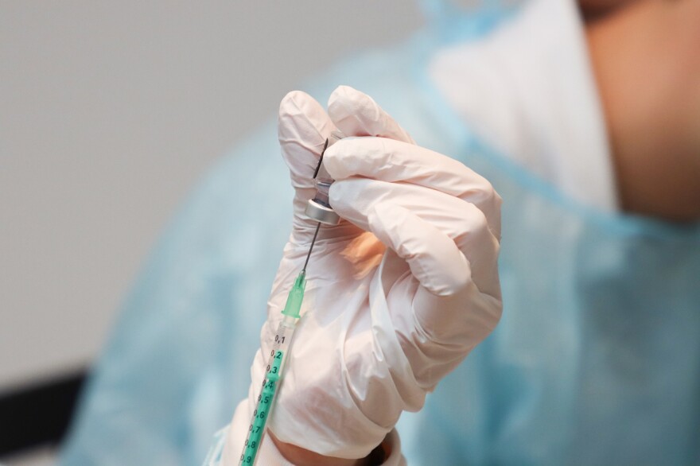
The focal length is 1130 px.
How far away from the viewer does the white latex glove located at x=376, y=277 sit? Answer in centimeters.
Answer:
approximately 42.4 centimeters
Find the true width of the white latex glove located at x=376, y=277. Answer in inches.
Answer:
approximately 3.2 inches
